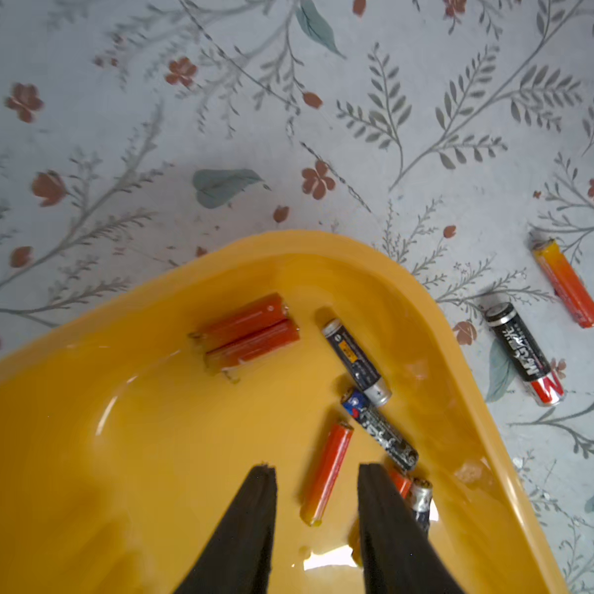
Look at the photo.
Prompt: teleop check: sideways distance from claw to the orange battery @ x=571, y=291?
Response: right by 115mm

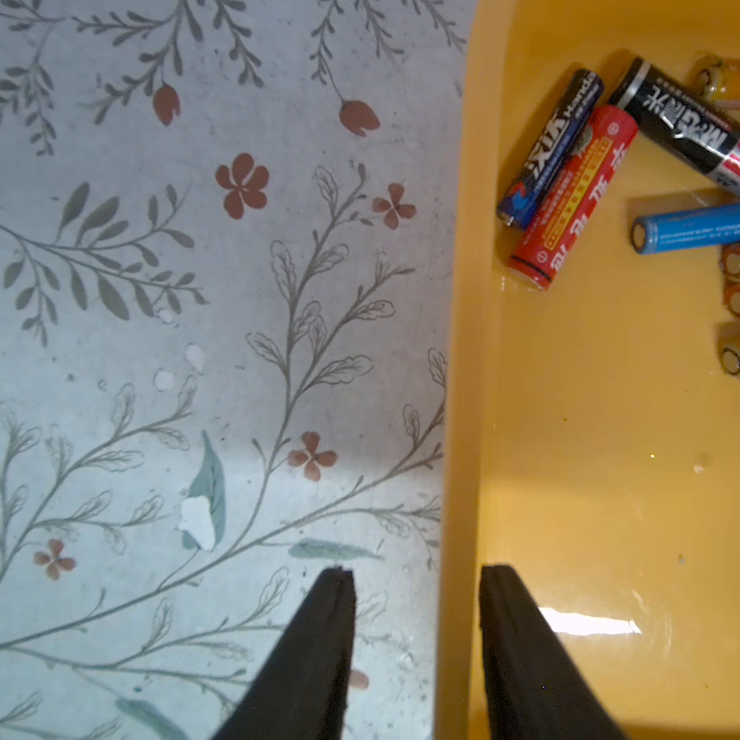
Prompt: teleop check: sideways distance from claw to the red-orange battery @ x=602, y=144?
Response: right by 48mm

